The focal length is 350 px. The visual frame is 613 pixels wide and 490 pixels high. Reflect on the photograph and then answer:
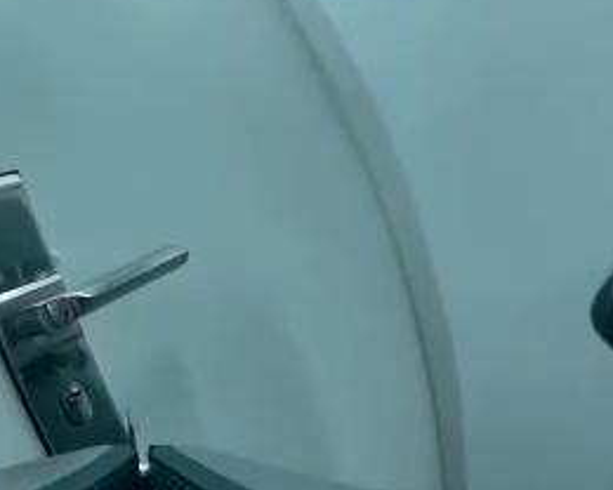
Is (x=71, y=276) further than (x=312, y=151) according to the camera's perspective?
No

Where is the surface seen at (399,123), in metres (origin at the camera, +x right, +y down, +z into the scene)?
(0.214, -0.262, 0.832)

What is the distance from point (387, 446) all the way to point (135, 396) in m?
0.574

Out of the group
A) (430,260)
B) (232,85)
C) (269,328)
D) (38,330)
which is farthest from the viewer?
(430,260)

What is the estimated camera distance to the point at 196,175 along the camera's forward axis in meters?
0.412

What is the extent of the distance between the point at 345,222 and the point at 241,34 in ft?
1.290

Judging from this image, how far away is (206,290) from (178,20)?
414 mm

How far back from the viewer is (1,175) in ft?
0.696

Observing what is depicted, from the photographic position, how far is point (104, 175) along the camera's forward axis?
0.304 metres

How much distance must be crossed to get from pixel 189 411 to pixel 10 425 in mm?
176

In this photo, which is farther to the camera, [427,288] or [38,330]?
[427,288]

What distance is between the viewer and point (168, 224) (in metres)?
0.356

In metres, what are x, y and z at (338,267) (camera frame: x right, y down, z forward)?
(0.054, 0.037, 0.640)

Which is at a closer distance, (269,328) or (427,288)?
(269,328)

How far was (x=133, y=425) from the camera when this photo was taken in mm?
265

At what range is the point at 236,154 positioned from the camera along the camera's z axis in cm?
48.8

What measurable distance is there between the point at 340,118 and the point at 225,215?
0.520 meters

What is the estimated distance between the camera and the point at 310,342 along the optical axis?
0.518 metres

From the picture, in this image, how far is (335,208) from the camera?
0.690 metres

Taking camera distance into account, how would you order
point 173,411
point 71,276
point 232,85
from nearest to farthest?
1. point 71,276
2. point 173,411
3. point 232,85

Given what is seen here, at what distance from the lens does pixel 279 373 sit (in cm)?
44.9

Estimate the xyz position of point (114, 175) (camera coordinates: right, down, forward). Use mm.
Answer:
(-182, -73, 314)

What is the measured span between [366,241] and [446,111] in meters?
0.323
